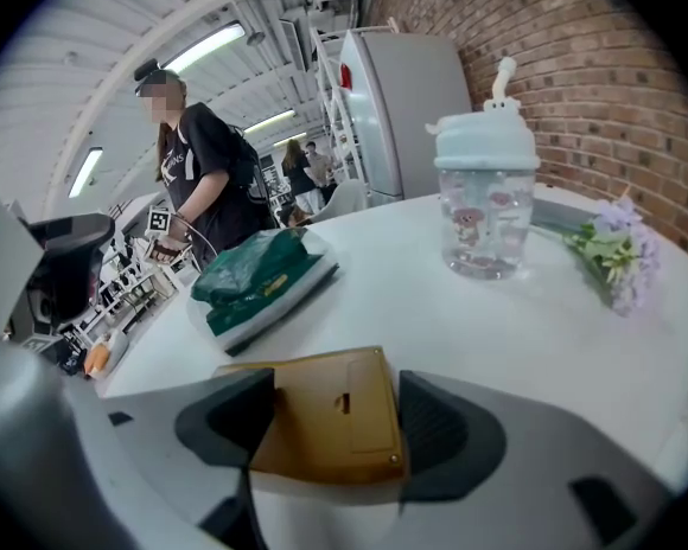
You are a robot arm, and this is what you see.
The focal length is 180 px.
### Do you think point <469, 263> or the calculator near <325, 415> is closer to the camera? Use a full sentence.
Checking point <469, 263> against the calculator near <325, 415>, the one with less depth is the calculator near <325, 415>.

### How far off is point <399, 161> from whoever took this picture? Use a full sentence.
In camera coordinates, point <399, 161> has a depth of 29.6 in.

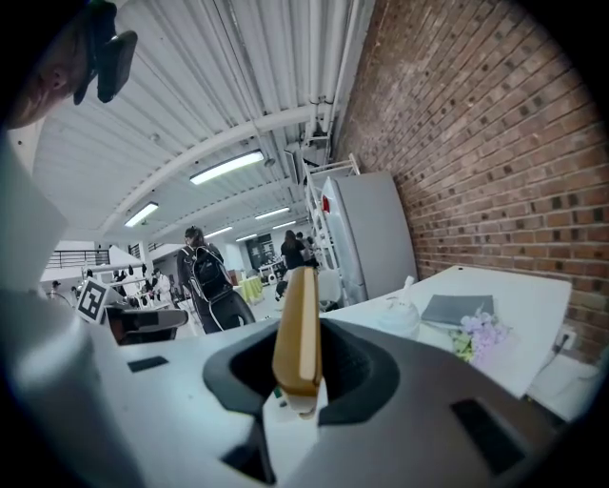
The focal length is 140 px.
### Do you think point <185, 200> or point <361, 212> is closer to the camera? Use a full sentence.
Checking point <185, 200> against point <361, 212>, the one with less depth is point <361, 212>.

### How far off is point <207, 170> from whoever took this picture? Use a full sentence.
In camera coordinates, point <207, 170> has a depth of 66.8 in.

